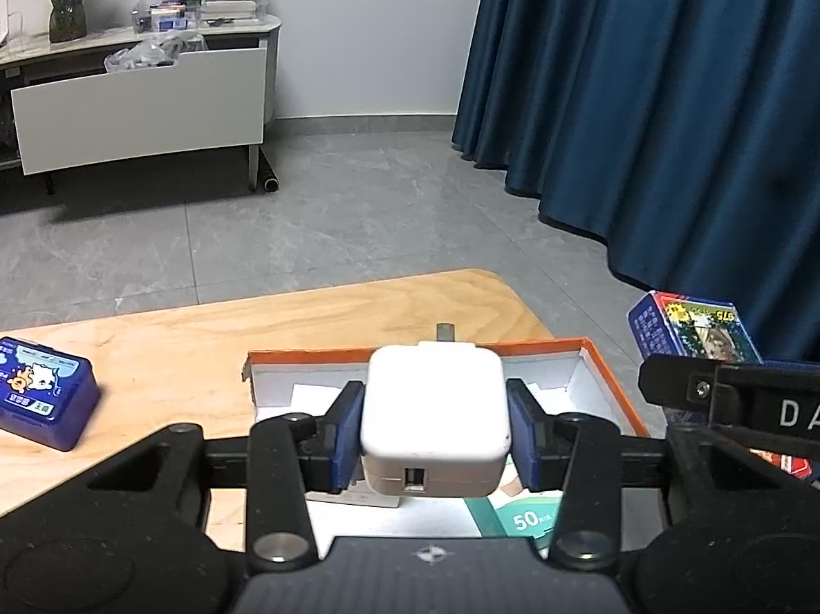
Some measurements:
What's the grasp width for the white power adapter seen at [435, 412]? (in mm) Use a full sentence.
The estimated width of the white power adapter seen at [435, 412] is 38 millimetres.
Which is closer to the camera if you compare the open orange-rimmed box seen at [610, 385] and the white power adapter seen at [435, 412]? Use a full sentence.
Between the open orange-rimmed box seen at [610, 385] and the white power adapter seen at [435, 412], the lens is nearest to the white power adapter.
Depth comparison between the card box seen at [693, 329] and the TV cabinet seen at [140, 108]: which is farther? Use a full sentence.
Between the card box seen at [693, 329] and the TV cabinet seen at [140, 108], the object deeper in the scene is the TV cabinet.
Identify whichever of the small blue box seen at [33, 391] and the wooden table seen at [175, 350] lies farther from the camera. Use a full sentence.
When the small blue box seen at [33, 391] and the wooden table seen at [175, 350] are compared by camera distance, the farther is the wooden table.
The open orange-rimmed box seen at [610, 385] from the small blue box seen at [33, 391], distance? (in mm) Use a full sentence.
The straight-line distance between the open orange-rimmed box seen at [610, 385] and the small blue box seen at [33, 391] is 377 millimetres.
